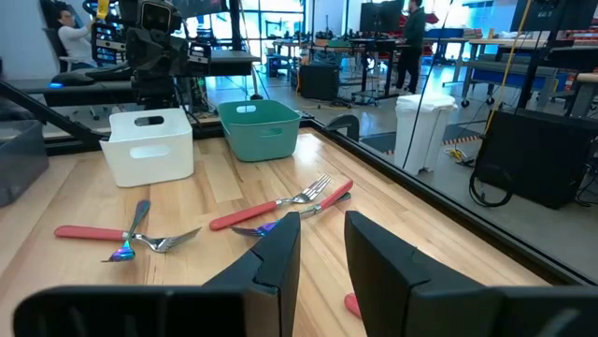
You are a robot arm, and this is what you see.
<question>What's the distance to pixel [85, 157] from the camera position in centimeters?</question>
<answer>61</answer>
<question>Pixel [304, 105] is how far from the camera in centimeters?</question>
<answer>452</answer>
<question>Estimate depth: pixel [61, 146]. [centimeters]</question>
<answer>62</answer>
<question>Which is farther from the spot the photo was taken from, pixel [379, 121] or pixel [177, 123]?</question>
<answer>pixel [379, 121]</answer>
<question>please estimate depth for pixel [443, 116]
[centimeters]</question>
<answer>229</answer>
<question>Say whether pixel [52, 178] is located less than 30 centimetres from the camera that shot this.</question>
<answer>no</answer>
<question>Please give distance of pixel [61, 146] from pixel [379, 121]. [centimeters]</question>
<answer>370</answer>
